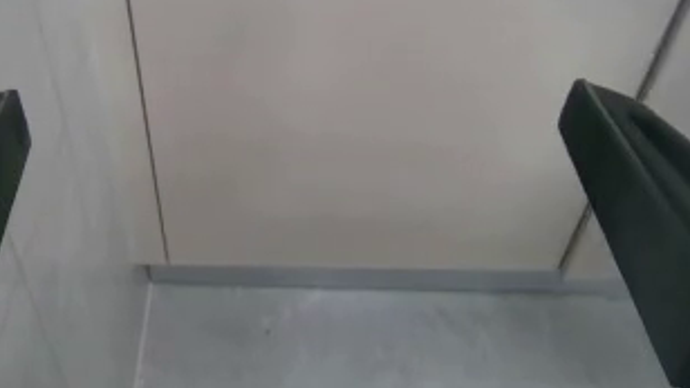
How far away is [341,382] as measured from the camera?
0.790 meters

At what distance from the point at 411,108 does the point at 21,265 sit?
335 mm

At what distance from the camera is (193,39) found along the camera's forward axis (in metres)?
0.536

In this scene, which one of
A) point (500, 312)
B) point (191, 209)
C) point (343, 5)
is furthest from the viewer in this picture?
point (500, 312)

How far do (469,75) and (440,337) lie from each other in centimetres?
35.8

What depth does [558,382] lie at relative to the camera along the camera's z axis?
0.823 meters

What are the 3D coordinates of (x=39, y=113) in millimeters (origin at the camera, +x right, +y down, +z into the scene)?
(-176, -47, 402)

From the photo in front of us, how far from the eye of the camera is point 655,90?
61.7 cm

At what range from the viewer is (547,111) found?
0.616m

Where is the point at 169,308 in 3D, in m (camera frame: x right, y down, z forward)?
(-0.199, 0.128, 0.817)

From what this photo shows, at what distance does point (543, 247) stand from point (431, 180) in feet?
0.515

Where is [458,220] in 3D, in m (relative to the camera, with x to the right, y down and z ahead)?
(0.103, 0.023, 0.715)

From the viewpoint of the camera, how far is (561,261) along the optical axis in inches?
30.37

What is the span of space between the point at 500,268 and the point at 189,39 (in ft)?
1.333

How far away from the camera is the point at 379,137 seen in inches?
24.63

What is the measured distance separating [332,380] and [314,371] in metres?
0.021

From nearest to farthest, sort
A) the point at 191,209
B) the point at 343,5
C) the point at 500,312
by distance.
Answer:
the point at 343,5, the point at 191,209, the point at 500,312

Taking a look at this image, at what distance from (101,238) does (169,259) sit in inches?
6.13

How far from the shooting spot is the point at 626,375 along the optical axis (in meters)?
0.836

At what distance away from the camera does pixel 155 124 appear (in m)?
0.599

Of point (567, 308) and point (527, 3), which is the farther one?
point (567, 308)

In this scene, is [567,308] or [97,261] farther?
[567,308]
